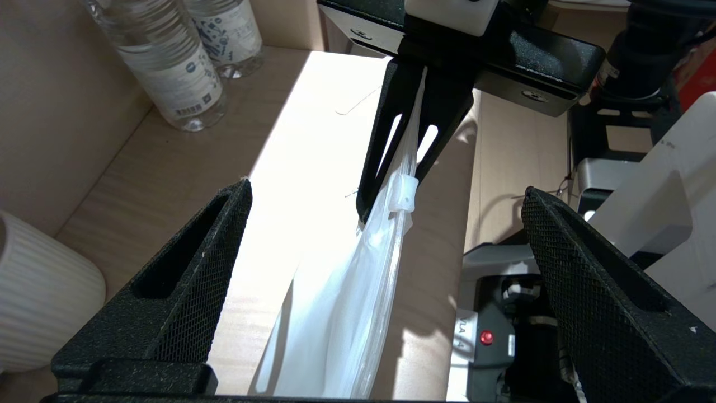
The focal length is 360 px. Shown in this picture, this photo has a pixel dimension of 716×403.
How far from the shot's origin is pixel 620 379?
0.243ft

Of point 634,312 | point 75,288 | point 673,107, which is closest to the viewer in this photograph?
point 634,312

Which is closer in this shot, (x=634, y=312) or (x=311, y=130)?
(x=634, y=312)

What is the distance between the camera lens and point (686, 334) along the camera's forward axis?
0.069 metres

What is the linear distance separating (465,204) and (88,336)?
0.313 meters

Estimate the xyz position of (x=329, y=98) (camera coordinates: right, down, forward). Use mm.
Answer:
(-32, -120, 403)

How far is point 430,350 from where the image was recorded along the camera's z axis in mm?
269

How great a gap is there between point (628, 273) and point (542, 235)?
2.6 centimetres

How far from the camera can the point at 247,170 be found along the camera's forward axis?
1.183 ft

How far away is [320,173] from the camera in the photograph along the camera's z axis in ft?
1.175

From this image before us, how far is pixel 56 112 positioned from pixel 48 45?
5.5 cm

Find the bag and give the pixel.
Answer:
[347, 291]

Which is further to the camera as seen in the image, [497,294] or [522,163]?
[522,163]

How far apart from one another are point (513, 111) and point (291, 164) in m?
1.232

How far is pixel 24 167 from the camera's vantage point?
299 mm

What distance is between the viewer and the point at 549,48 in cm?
15.9

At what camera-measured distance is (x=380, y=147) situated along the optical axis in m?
0.182

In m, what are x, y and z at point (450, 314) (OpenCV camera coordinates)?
(0.072, 0.084, 0.286)
